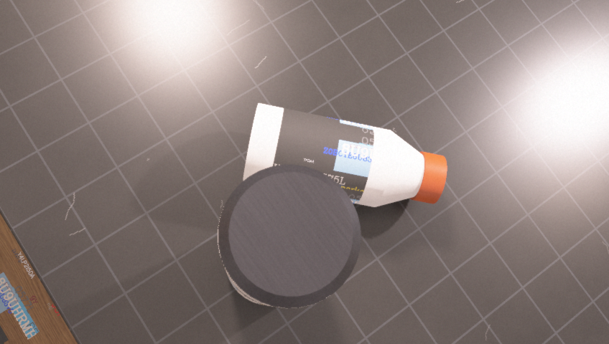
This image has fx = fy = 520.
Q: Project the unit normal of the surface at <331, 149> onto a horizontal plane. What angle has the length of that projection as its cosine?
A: 86 deg
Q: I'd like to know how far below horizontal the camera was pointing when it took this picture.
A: 74 deg
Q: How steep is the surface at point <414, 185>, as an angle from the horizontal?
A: 47 deg
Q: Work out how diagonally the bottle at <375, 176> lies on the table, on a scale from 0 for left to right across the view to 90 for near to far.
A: 10 deg
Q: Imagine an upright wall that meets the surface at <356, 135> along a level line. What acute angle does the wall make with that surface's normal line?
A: 24 deg
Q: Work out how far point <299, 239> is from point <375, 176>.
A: 11 cm
